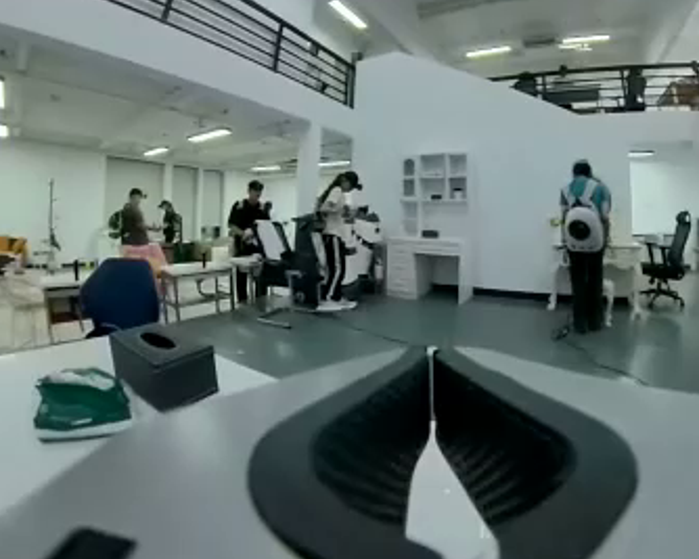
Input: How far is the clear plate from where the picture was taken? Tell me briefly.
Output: I can't tell, because I don't see any clear plate.
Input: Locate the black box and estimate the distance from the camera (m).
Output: (x=164, y=365), 0.52 m
